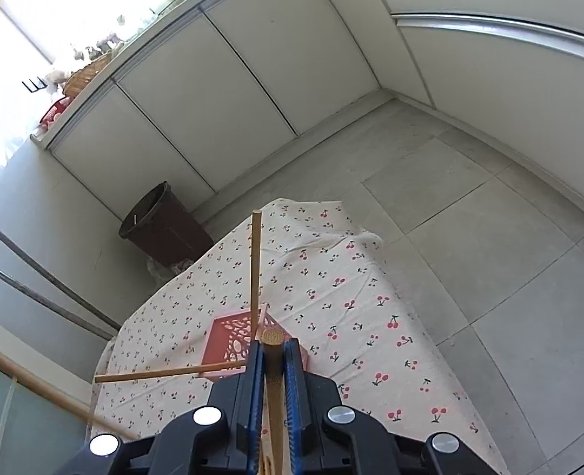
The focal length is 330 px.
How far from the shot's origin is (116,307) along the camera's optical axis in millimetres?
982

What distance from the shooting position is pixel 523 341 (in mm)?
455

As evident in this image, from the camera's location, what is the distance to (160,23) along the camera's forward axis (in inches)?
35.90

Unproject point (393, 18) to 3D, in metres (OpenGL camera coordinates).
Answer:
(0.280, 0.601, -0.738)

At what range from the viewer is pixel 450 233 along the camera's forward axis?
0.700 meters

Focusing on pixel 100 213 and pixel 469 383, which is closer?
pixel 469 383

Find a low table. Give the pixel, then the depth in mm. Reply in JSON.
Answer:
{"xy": [350, 291], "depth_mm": 411}

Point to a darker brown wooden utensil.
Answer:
[272, 383]

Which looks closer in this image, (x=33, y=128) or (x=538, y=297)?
(x=538, y=297)

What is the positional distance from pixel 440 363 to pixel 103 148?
1.286 meters

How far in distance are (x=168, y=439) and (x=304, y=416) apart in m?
0.032

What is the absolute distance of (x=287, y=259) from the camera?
0.508 metres

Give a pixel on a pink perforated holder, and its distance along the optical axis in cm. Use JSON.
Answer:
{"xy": [228, 342], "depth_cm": 35.3}

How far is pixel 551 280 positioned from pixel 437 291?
243 millimetres

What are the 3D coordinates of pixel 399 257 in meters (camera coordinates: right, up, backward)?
(0.249, -0.043, -0.740)

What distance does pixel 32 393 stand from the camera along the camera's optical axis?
1.506 feet

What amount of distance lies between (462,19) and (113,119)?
3.755 ft

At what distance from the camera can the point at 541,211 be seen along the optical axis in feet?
1.932

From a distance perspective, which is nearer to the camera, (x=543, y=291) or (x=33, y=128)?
(x=543, y=291)

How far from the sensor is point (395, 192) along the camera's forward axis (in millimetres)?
896
